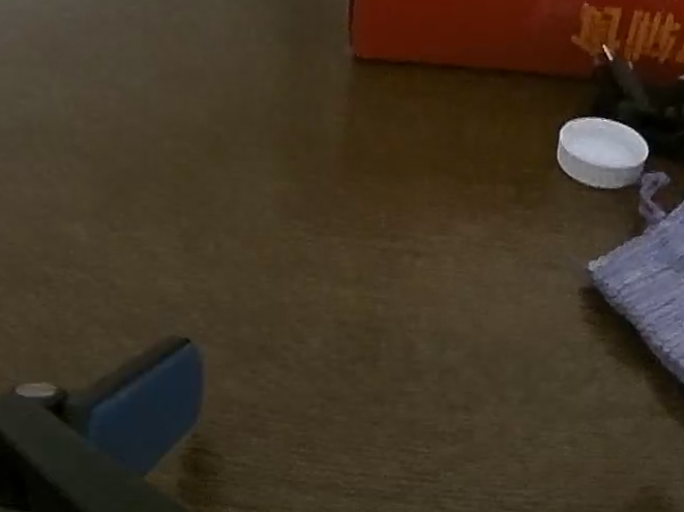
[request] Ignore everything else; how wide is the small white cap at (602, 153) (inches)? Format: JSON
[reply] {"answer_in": 1.1}
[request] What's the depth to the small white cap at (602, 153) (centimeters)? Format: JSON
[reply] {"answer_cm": 24.9}
